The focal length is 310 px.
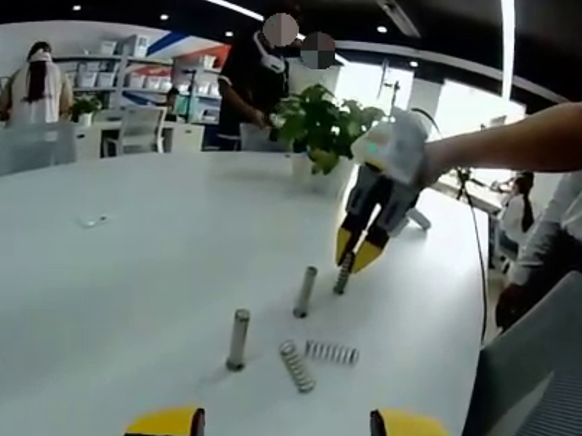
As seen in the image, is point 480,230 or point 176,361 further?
point 480,230

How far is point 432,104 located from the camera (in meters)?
4.686

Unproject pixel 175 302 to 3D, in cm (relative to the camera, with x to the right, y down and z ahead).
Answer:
(-12.5, 8.8, 30.0)

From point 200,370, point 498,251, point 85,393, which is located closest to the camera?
point 85,393

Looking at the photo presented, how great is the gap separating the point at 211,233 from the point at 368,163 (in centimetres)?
28.7

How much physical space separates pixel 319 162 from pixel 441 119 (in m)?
4.801

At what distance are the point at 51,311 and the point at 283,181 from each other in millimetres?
819

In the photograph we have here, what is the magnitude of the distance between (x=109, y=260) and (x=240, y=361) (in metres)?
0.243

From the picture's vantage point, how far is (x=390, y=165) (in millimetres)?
300

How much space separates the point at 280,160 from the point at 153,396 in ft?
4.363

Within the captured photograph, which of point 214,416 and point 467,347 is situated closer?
point 214,416

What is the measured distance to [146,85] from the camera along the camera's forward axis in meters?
4.672

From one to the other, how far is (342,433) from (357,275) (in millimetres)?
280

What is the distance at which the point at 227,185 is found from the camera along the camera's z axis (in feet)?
2.677

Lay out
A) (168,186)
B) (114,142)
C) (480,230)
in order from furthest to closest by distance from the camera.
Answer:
(114,142) → (480,230) → (168,186)

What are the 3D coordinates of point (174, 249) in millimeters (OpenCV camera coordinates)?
(-169, 41, 415)

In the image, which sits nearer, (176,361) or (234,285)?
(176,361)

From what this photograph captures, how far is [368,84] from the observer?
205.57 inches

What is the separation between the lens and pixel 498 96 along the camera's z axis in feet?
12.961

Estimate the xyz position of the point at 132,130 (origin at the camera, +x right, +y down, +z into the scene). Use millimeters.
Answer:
(-1534, -911, 2613)

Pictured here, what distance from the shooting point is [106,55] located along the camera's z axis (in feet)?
13.039

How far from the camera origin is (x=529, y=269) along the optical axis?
0.540 metres

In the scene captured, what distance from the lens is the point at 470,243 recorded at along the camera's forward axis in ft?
2.577
